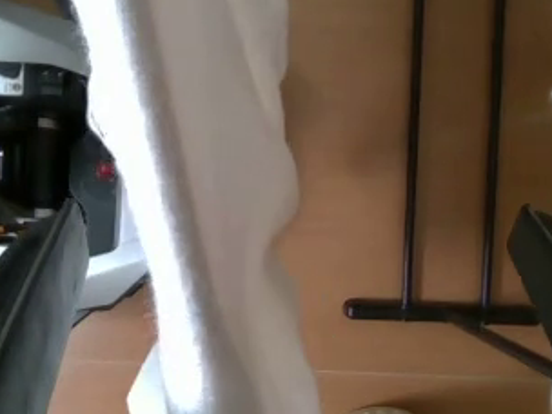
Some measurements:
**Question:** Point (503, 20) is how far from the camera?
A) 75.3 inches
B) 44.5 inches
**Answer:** B

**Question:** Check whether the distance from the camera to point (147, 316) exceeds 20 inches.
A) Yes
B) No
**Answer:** A

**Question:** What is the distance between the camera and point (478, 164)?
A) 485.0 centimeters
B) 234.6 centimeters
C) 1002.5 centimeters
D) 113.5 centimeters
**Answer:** D

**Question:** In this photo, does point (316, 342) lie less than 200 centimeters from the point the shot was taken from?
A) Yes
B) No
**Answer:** A

